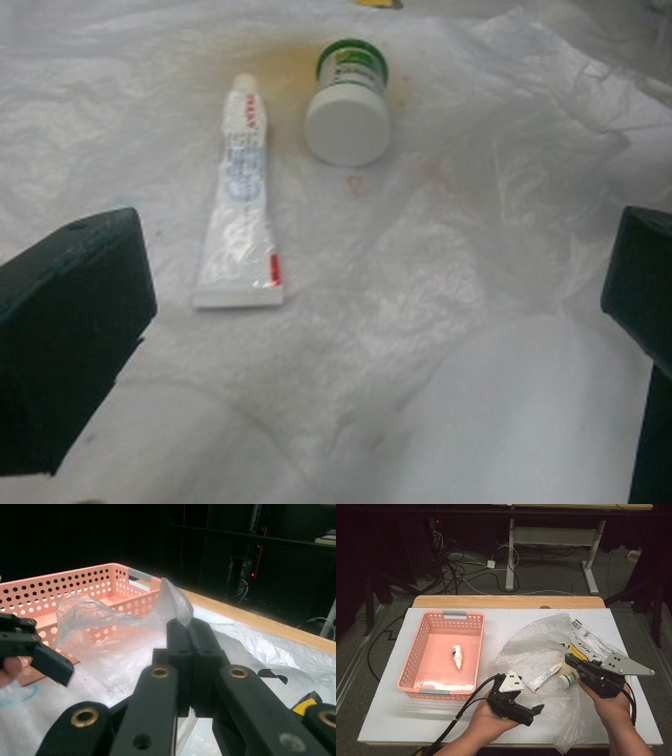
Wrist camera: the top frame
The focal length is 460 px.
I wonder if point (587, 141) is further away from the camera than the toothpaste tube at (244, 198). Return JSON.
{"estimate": true}

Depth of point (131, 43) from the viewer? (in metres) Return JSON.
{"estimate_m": 0.271}

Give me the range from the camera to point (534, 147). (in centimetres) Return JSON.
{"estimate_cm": 24.6}

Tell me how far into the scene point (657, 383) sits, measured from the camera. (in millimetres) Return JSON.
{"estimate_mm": 73}

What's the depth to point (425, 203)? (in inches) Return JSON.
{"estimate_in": 8.7}

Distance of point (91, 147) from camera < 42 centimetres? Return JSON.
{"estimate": true}

